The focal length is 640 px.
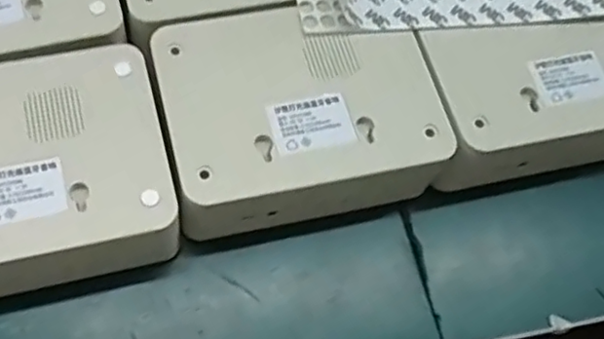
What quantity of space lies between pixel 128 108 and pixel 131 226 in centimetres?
6.0

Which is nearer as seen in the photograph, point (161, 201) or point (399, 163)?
point (161, 201)

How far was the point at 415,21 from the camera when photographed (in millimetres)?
354

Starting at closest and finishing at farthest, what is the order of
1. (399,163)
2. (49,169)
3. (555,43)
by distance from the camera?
(49,169) < (399,163) < (555,43)

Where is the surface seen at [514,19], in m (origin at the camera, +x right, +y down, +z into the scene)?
(0.113, -0.080, 0.365)

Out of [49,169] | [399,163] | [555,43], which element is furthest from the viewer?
[555,43]

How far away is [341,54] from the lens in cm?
33.9

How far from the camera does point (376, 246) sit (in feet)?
1.175

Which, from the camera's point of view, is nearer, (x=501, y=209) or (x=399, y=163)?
(x=399, y=163)

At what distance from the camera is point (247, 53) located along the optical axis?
33.1cm

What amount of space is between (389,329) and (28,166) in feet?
0.660

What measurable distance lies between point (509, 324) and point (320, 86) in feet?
0.527

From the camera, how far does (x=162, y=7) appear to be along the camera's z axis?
334 millimetres

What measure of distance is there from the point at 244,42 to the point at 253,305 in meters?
0.137

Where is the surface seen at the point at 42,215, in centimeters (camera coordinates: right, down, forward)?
(-11.8, 2.1, 27.8)

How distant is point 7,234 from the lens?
27.3 cm

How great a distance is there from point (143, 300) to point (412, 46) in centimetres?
19.4

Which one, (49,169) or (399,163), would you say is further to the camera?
(399,163)

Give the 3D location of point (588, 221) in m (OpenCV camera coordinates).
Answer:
(0.157, 0.030, 0.378)

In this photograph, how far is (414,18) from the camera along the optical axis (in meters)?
0.354

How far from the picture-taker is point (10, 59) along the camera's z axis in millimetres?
308

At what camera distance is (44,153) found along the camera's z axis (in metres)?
0.290
